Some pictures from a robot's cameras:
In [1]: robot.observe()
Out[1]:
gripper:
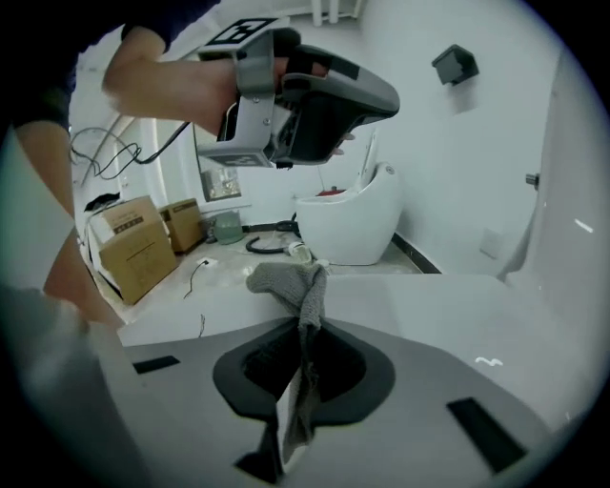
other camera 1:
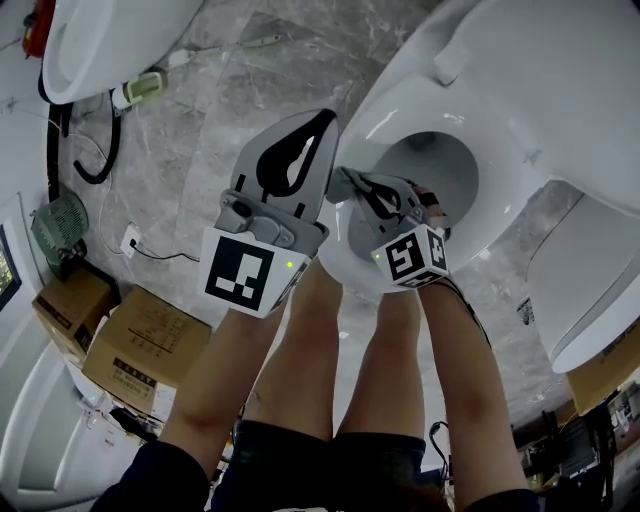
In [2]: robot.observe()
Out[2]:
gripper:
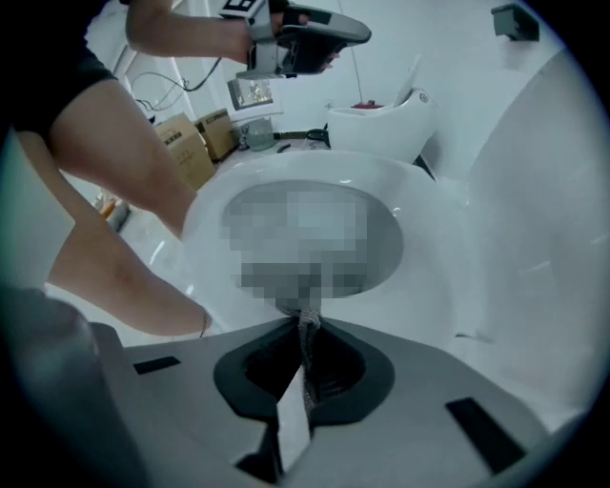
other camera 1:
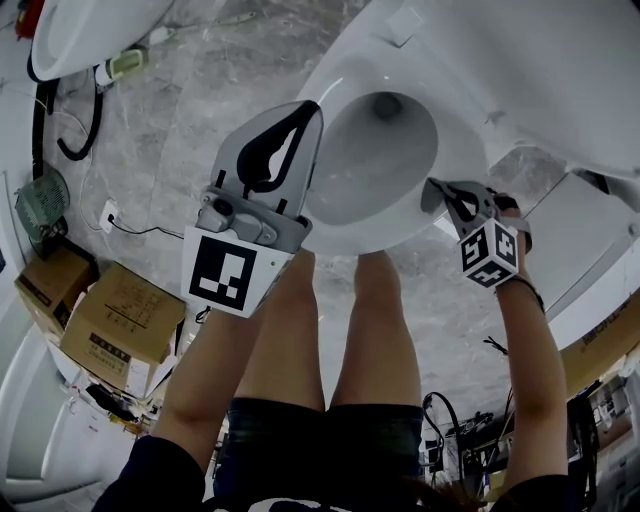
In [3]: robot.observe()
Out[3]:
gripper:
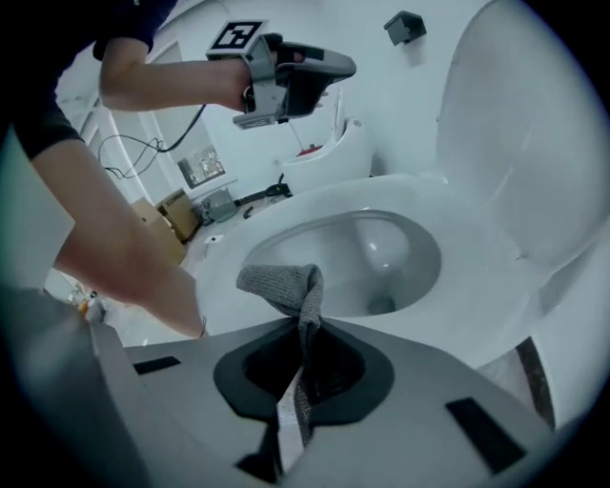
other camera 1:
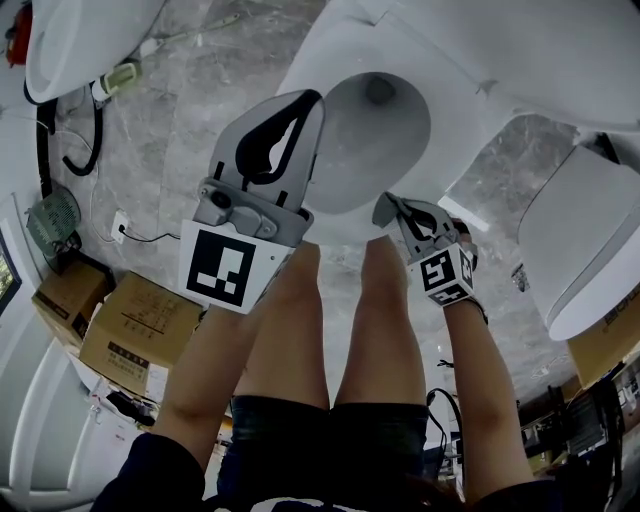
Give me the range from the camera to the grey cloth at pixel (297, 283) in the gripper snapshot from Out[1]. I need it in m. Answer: 0.107 meters
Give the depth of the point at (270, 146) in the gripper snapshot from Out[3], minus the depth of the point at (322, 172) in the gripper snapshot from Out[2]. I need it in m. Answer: 1.154 meters
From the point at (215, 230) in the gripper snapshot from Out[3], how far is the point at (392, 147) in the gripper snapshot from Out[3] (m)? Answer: 1.812 meters
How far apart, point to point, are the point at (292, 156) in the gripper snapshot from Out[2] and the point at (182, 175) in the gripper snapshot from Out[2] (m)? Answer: 1.286 meters
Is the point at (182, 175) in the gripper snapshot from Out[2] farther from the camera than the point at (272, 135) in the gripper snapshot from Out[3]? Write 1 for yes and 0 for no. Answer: 0
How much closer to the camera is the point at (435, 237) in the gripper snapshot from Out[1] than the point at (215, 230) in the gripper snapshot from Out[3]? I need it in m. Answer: 0.752 meters
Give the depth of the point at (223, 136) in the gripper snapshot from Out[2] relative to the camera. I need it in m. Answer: 1.341 meters
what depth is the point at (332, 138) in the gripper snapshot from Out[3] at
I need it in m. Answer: 1.039 meters
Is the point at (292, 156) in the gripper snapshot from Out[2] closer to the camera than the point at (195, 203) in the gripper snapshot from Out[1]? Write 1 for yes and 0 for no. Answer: 1
